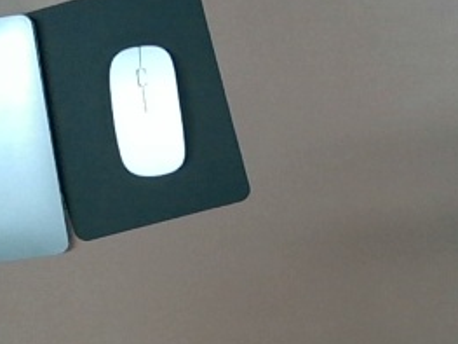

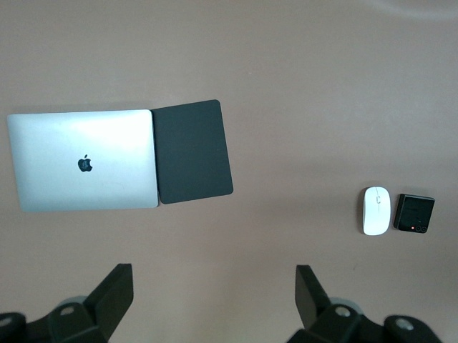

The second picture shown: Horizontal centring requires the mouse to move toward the left.
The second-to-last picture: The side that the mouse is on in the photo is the left.
